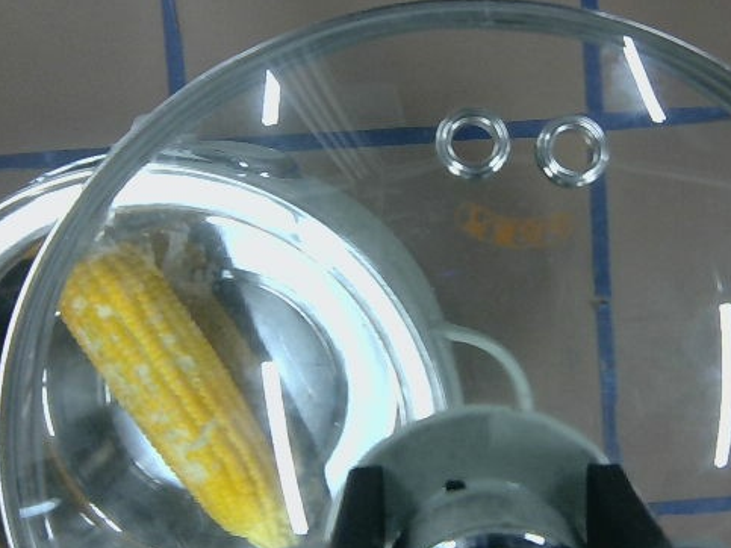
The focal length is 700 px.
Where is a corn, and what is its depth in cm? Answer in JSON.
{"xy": [121, 312], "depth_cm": 31.8}
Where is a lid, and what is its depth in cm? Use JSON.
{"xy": [643, 259], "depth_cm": 41.4}
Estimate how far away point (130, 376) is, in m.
0.321
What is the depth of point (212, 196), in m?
0.256
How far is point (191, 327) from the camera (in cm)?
32.5
